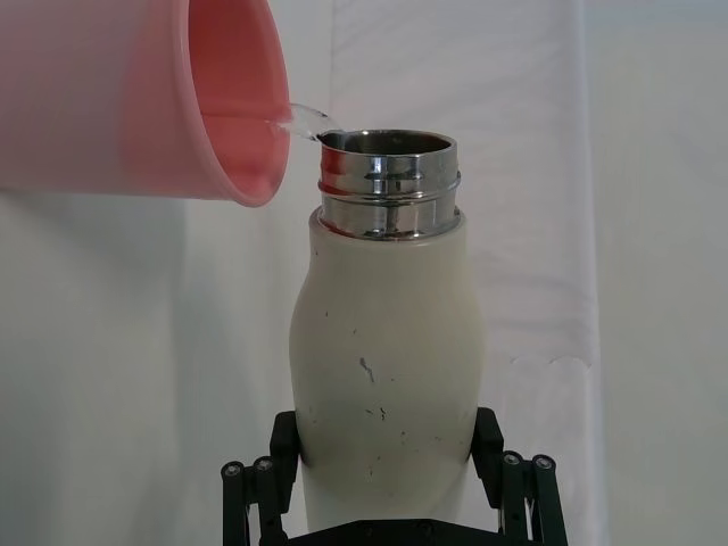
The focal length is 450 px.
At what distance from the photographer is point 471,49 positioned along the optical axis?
51.6cm

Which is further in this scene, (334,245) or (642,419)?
(642,419)

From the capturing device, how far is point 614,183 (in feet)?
1.883

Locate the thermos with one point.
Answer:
(387, 374)

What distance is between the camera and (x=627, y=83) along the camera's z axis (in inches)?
22.87

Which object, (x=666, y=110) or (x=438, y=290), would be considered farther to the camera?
(x=666, y=110)

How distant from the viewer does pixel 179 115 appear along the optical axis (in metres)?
0.099

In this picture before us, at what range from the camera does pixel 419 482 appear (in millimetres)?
145

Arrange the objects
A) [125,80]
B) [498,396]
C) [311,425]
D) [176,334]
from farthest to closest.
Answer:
[498,396]
[176,334]
[311,425]
[125,80]

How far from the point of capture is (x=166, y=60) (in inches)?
3.72

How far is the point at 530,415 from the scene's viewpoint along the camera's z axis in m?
0.461

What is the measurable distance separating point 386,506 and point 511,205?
0.403m

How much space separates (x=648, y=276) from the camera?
0.558 meters

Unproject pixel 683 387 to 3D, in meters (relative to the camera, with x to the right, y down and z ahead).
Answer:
(0.384, 0.131, 0.540)

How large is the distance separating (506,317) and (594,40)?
1.348 ft

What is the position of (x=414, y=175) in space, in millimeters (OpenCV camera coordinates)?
(12, -26, 111)

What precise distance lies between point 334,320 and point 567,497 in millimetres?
436

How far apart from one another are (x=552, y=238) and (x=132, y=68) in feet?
1.481
